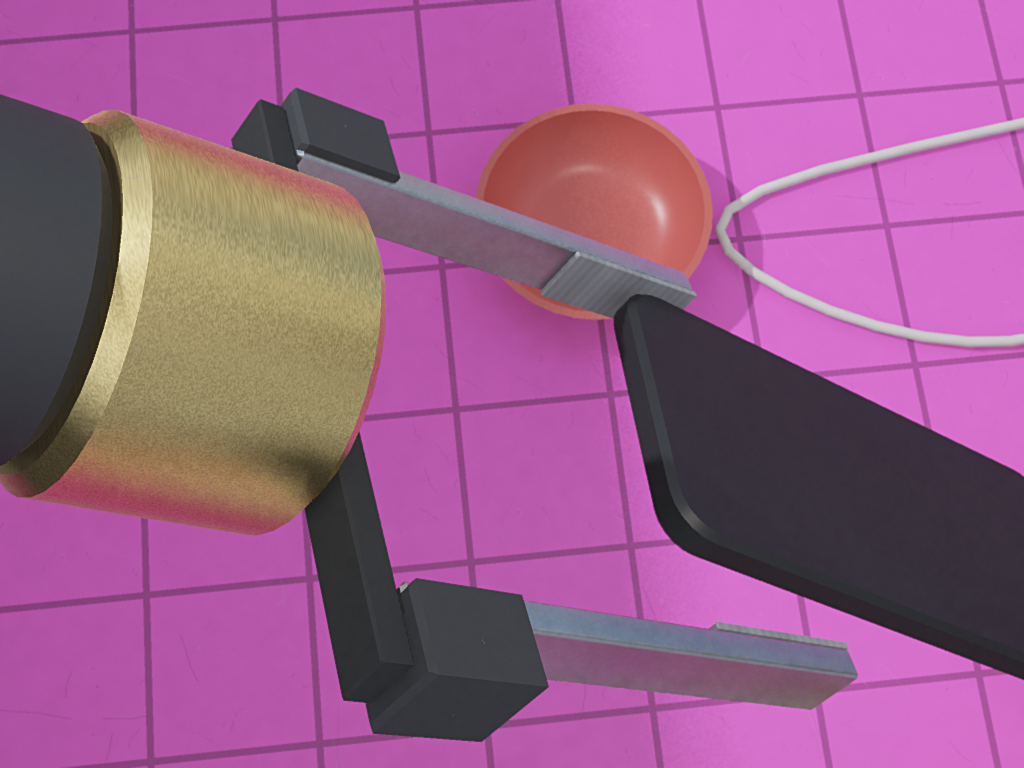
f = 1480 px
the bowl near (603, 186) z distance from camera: 23.1 inches
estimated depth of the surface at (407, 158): 23.4 inches
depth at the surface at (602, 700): 20.7 inches
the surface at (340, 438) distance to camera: 8.7 inches
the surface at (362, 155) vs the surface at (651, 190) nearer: the surface at (362, 155)
